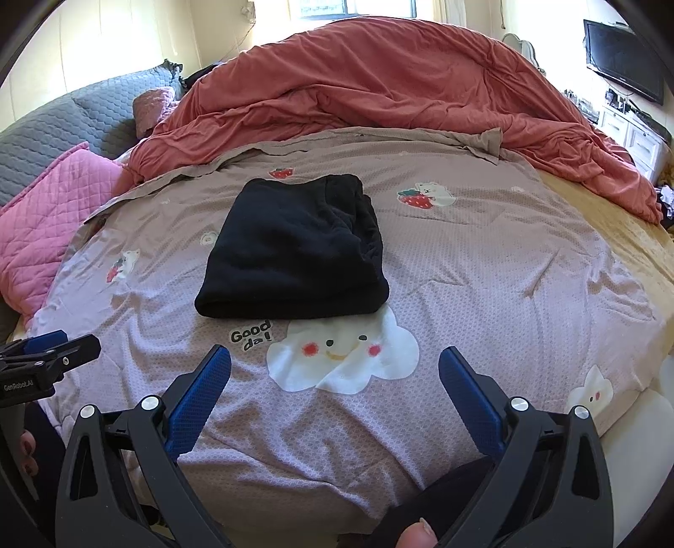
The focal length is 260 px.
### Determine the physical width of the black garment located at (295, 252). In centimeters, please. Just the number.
19.6

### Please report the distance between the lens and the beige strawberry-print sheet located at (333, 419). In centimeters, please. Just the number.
18.4

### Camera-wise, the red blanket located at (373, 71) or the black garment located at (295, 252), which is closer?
black garment

